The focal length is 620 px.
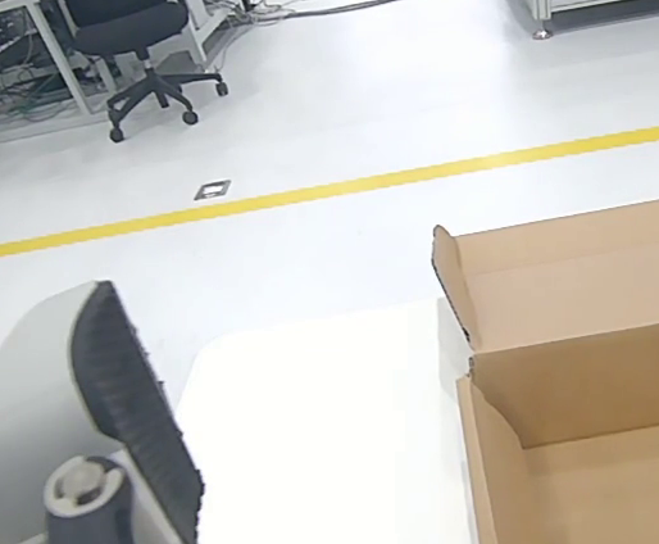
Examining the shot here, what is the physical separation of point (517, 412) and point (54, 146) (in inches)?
128.98

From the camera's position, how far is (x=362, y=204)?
2.059 metres

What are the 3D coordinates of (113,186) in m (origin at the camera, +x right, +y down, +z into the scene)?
(-0.869, -0.343, 2.673)

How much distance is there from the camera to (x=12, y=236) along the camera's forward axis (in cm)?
253.3

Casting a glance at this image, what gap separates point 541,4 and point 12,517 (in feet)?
10.532

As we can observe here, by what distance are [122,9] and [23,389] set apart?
334.9 centimetres

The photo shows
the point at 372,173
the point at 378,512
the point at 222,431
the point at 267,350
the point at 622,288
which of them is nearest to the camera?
the point at 378,512

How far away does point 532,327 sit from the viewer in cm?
35.2

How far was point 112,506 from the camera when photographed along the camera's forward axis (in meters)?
0.081

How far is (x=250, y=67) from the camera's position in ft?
11.514

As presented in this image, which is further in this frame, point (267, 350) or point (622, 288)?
point (267, 350)

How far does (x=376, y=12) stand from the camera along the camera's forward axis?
3.814 m

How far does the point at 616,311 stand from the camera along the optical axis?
0.349 metres

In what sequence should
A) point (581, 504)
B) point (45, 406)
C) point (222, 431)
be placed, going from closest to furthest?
point (45, 406), point (581, 504), point (222, 431)

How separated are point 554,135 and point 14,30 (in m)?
3.228

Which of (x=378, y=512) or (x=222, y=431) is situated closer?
(x=378, y=512)

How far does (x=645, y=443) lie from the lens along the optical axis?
32.3cm

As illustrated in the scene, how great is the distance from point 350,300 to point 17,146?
2399mm

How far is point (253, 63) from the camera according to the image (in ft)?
11.600

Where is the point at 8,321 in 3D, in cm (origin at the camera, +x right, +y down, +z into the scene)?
(-99.0, 15.6, 204.4)

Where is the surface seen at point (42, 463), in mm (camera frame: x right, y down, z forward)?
(-39, 26, 88)

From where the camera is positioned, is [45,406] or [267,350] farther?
[267,350]

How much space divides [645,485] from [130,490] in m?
0.306
